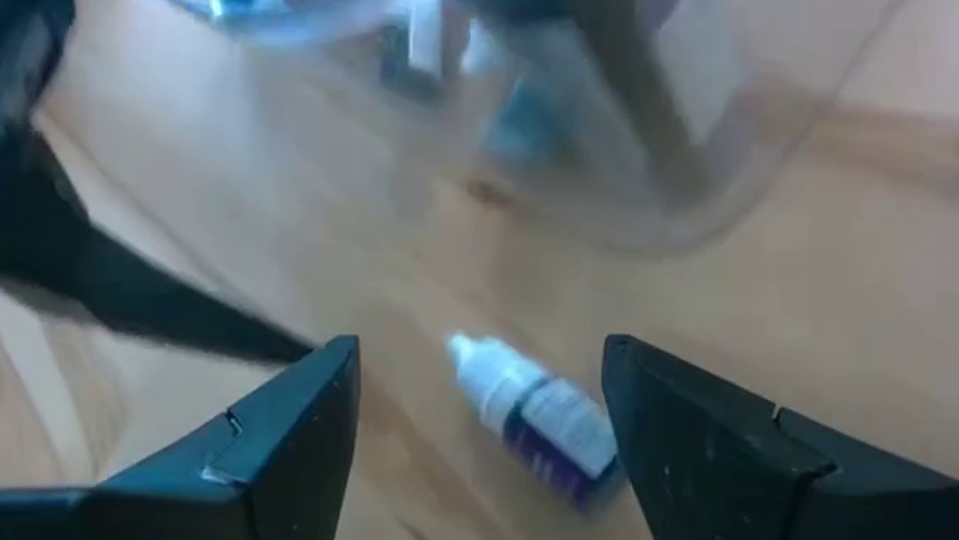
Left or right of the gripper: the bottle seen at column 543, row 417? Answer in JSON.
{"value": "right"}

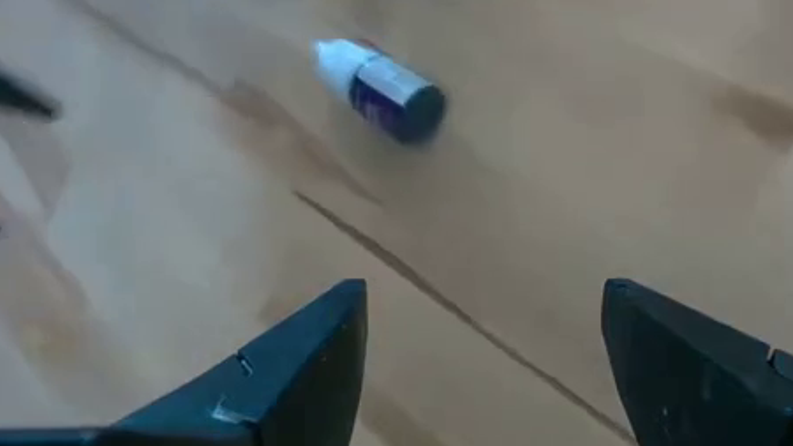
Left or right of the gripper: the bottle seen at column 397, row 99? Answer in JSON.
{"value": "left"}

